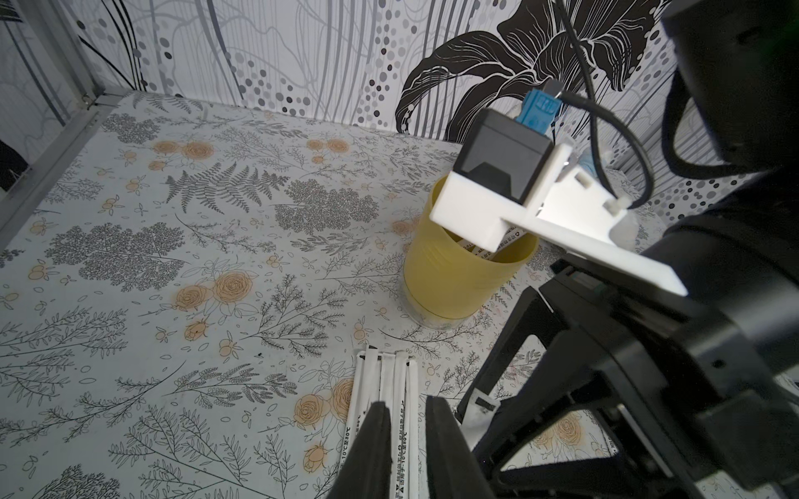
Q1. how far is the mustard-yellow cylindrical cup off the gripper centerline, left or right, in mm? Number only. Count right as positive.
A1. 45

Q2. Tell me the along-axis distance from the gripper's tips to the mustard-yellow cylindrical cup. I need it in mm. Number only.
A2. 169

